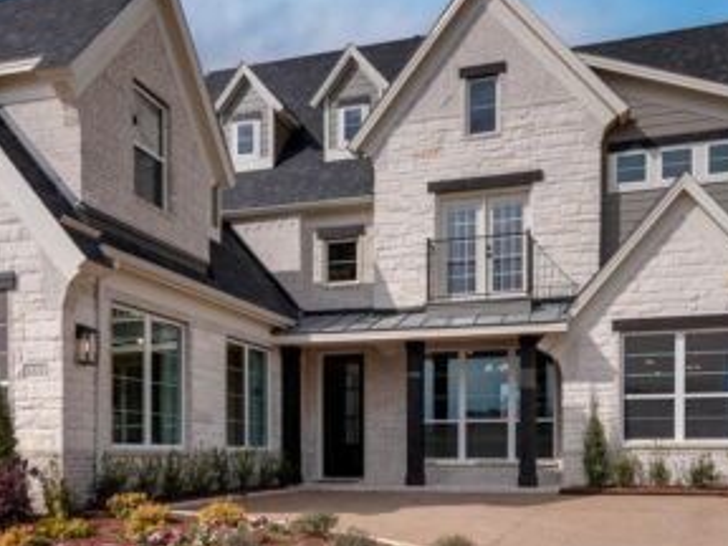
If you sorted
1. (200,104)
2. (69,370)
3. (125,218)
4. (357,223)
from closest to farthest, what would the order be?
(69,370)
(125,218)
(200,104)
(357,223)

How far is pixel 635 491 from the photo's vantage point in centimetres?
1432

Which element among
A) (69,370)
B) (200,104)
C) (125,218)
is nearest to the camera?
(69,370)

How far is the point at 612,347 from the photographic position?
15.2 m

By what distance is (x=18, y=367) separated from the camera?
10776mm

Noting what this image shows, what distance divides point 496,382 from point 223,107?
9706 millimetres

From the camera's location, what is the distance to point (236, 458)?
1497cm

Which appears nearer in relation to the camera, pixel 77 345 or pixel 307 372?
pixel 77 345

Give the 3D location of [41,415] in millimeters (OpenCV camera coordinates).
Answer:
(-4051, 1797, 10630)

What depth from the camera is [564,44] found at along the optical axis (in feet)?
55.9

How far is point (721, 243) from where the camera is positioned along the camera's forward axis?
48.2 ft

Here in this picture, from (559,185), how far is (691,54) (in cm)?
447

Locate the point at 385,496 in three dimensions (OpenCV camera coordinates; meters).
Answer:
(0.36, 3.87, 14.76)

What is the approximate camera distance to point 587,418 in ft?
49.7

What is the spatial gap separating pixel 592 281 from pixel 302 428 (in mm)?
6603

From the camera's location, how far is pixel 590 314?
15.4 metres

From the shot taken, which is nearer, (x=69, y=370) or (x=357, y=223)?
(x=69, y=370)

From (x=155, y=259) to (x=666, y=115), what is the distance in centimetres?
1023

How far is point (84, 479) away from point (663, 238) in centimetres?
1016

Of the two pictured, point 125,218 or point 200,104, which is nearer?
point 125,218

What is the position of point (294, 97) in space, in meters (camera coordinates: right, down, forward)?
(-1.85, -4.62, 22.97)

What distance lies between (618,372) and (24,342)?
32.2 feet

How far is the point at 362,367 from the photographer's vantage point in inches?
704
